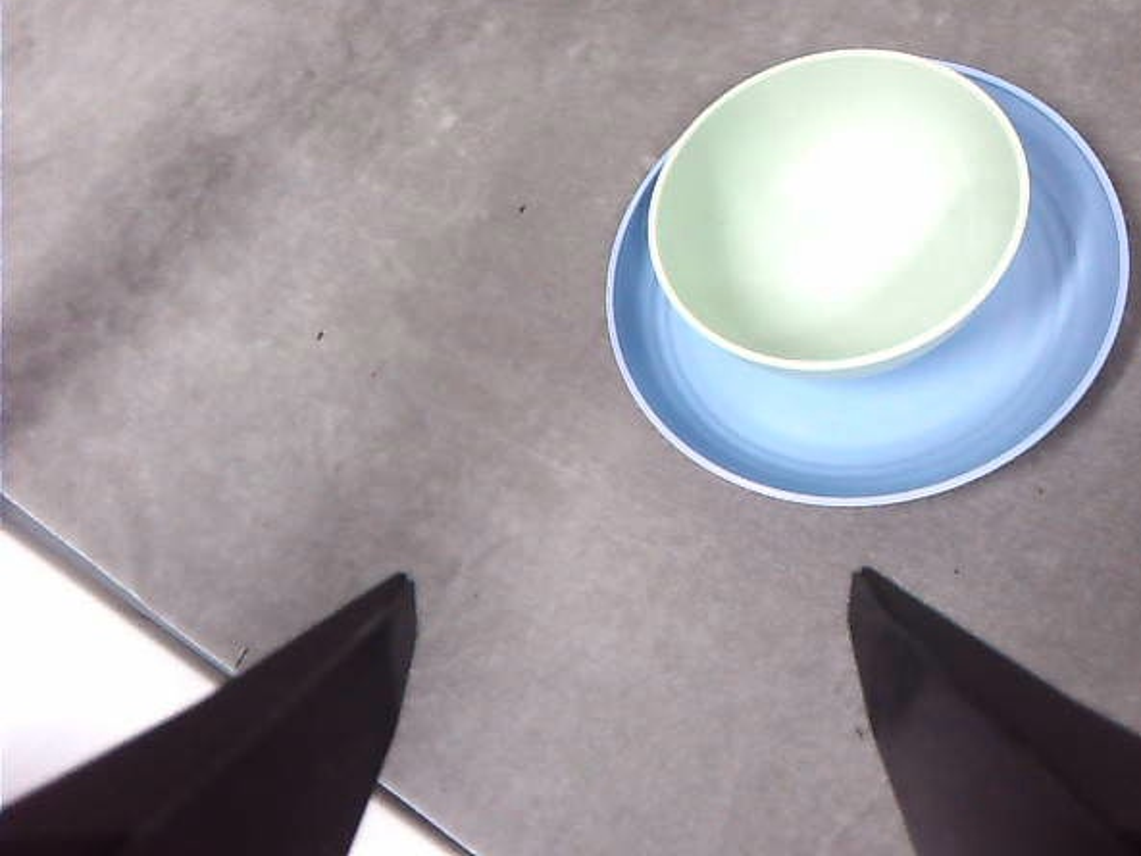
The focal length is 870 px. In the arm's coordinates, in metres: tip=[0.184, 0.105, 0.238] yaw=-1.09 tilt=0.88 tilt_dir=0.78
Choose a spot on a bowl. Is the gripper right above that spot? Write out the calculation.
Bowl: pixel (834, 204)
Where the gripper would land: (835, 736)
Error right in the image ≈ 0.022 m
Error up in the image ≈ 0.220 m
Image right, in the arm's axes = (cos(yaw), sin(yaw)) = (cos(-1.09), sin(-1.09)) = (0.462, -0.887)
Image up, in the arm's axes = (-sin(yaw), cos(yaw)) = (0.887, 0.462)
Move = error right × image right + error up × image up = 0.022 × (0.462, -0.887) + 0.220 × (0.887, 0.462) = (0.205, 0.082) m
Goal = tip + move = (0.184, 0.105) + (0.205, 0.082) = (0.389, 0.187) m
Length of the move = √(0.205² + 0.082²) = 0.221 m
Lined up (within 0.02 m)? 0.221 ≥ 0.02, so no
